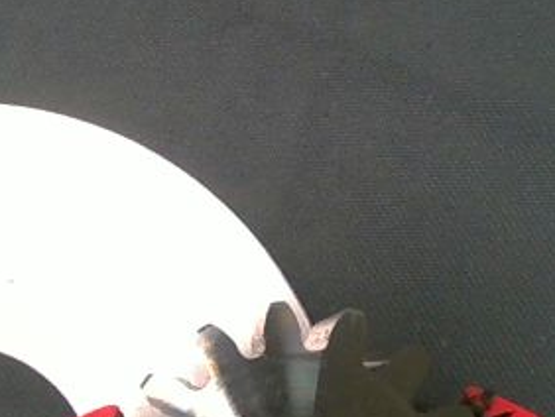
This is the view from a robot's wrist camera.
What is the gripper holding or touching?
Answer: It isn't clear from this view whether the gripper is holding or touching anything.
The point @ (24, 242) — depth (metres)? Format: JSON
Answer: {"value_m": 0.133}
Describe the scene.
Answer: A large, bright white disc or ring with a dark central opening lies on a dark grey textured surface. A metal gear-like part with rounded teeth is at the bottom of the view, overlapping the disc's edge. Small red parts show at the bottom on either side.
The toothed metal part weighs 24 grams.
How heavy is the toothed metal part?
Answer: 24 grams
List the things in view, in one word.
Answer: Gear
How far is it from pixel (493, 124) over to the point @ (24, 242) (metres)? Format: JSON
Answer: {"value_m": 0.093}
